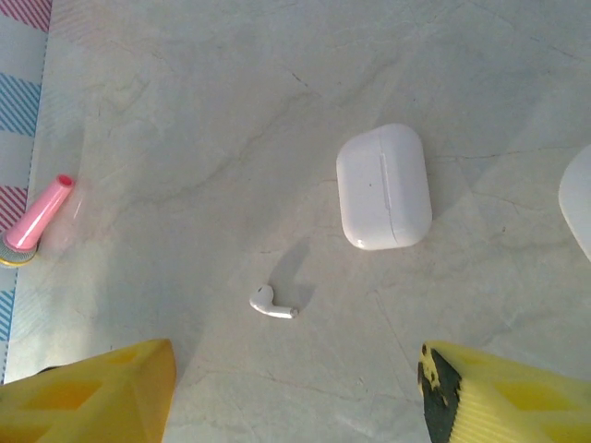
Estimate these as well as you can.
Which way, up or down in the image, would the white earbud have to slide to end up at the white charging case at (x=383, y=187)?

Up

Say right or left: where are the gripper jaws relative to the white charging case at (x=383, y=187) in the photo?

Left

To place the white earbud at the white charging case at (x=383, y=187), which direction across the image would it travel, left or right?

Right

